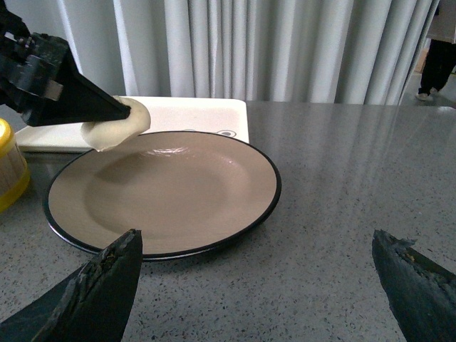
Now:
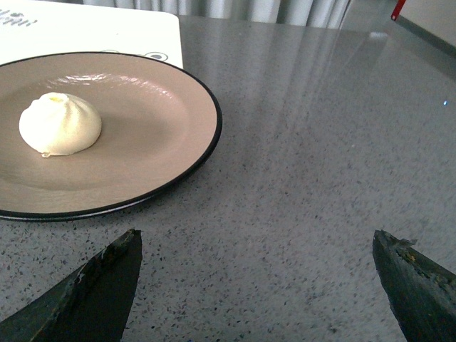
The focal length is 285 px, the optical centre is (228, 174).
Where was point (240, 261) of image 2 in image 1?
[300, 319]
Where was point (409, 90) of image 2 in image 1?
out of view
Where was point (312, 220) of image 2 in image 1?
[377, 285]
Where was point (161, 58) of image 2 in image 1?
[230, 134]
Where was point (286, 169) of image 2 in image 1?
[347, 232]
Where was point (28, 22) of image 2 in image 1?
hidden
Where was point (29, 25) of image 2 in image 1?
hidden
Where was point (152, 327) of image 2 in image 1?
out of view
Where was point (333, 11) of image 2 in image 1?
[390, 90]
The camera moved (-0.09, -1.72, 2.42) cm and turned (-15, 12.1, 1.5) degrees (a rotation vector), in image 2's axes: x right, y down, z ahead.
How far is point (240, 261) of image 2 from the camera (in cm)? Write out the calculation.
In image 1: (300, 319)
Lens distortion: small
Without the rotation = (300, 319) rotated by (15, -12.1, -1.5) degrees = (237, 231)
Disparity in y = 231 - 261 = -30 px
Pixels from centre = 231 - 174 = 57 px
Depth = (focal length * move down - pixels from centre * move ahead) / disparity = (285 * (-1.72) - 57 * 2.42) / (-30) = (-490.2 - 137.94) / (-30) = -628.14 / (-30) = 20.9 cm
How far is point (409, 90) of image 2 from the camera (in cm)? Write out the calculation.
In image 1: out of view, so can't triangulate
Depth by eye ≈ 48.2 cm
